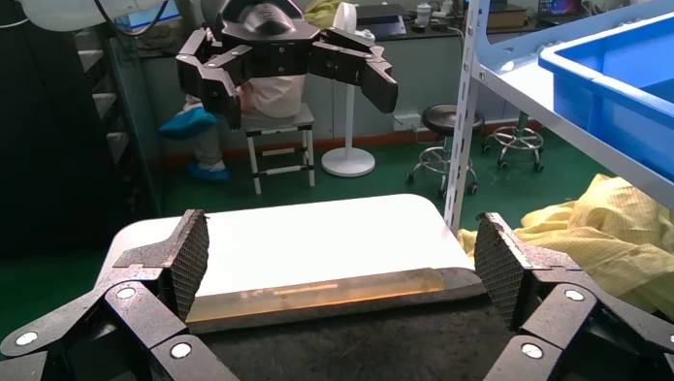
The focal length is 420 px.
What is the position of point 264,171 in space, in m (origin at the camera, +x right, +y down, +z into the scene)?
(-0.416, -0.110, 2.395)

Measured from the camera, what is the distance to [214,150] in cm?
233.0

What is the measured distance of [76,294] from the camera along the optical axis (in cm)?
170.0

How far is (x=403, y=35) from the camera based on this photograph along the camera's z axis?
246.1cm

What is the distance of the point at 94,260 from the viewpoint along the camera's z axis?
1.877 m

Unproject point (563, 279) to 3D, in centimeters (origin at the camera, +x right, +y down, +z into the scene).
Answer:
(5.8, 2.3, 10.9)

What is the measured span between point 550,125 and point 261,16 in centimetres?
32.0

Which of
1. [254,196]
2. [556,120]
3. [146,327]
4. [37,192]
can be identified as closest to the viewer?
[146,327]

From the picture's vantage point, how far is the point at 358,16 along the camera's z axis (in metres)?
2.378

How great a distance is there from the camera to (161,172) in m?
2.306

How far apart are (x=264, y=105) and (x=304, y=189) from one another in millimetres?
570

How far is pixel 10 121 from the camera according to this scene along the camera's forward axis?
1.536m

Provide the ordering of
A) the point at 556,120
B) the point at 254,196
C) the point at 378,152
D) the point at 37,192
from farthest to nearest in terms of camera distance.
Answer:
the point at 378,152
the point at 254,196
the point at 37,192
the point at 556,120

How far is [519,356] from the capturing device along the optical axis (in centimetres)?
8.0

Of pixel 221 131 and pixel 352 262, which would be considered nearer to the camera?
pixel 352 262

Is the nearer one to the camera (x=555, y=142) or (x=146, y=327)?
(x=146, y=327)

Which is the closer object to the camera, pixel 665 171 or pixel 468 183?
pixel 665 171

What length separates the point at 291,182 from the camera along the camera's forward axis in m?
2.444

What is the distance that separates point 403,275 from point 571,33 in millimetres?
432

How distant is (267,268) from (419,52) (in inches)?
86.71

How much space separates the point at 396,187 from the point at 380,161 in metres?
0.300

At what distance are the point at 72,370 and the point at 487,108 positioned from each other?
3.074m

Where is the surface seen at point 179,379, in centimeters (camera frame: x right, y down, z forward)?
(-2.7, 3.3, 7.1)
